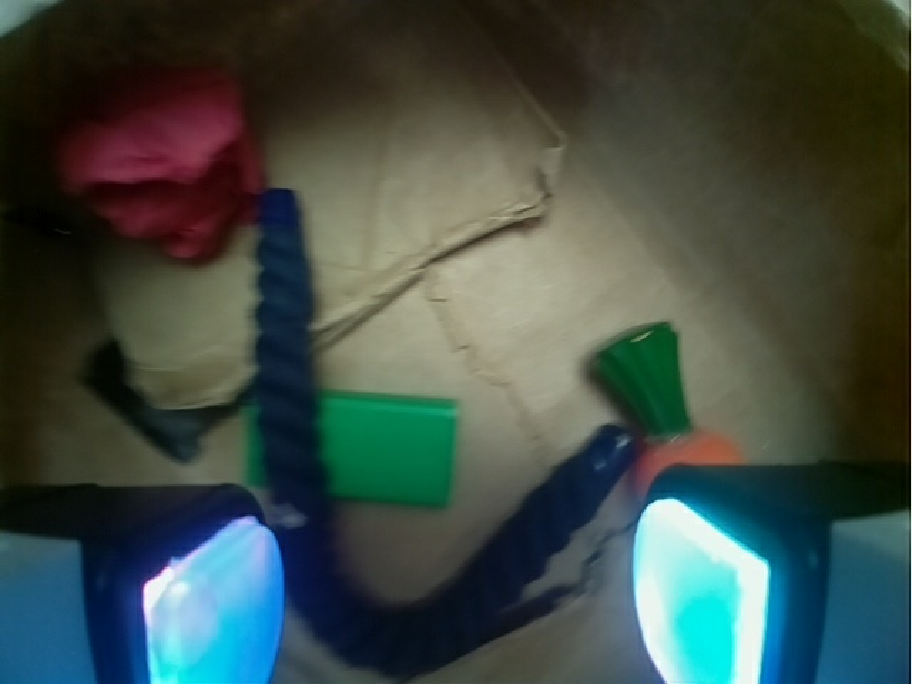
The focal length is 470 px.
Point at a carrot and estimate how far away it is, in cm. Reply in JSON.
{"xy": [669, 426], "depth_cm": 12.8}
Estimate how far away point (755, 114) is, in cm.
11.8
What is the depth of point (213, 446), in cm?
15.5
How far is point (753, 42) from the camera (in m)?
0.106
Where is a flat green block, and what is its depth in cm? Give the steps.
Position in the image: (385, 449)
Opposite edges: (382, 501), (389, 396)
Apparent size = √((389 − 382)² + (501 − 396)²) = 105 px
True size ≈ 3.1 cm
Depth = focal length × true size ÷ apparent size = 470 × 3.1 ÷ 105 = 13.9 cm
